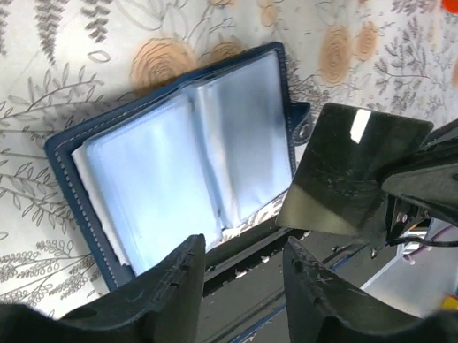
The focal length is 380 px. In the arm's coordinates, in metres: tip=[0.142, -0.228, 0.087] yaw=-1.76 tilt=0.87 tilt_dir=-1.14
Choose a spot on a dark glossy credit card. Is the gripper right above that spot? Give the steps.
Dark glossy credit card: pixel (344, 173)
Going straight down, the gripper lands at: (157, 196)
Gap right in the image ≈ 0.074 m
Gap up in the image ≈ 0.009 m
Image right, in the arm's axes = (cos(yaw), sin(yaw)) = (cos(-1.76), sin(-1.76)) = (-0.188, -0.982)
Image up, in the arm's axes = (-sin(yaw), cos(yaw)) = (0.982, -0.188)
Move = gap right * image right + gap up * image up = 0.074 * (-0.188, -0.982) + 0.009 * (0.982, -0.188) = (-0.005, -0.074) m
New position = tip + move = (0.142, -0.228) + (-0.005, -0.074) = (0.137, -0.302) m
Distance to move = sqrt((-0.005)^2 + (-0.074)^2) = 0.074 m
Lined up (within 0.02 m)? 0.074 >= 0.02, so no
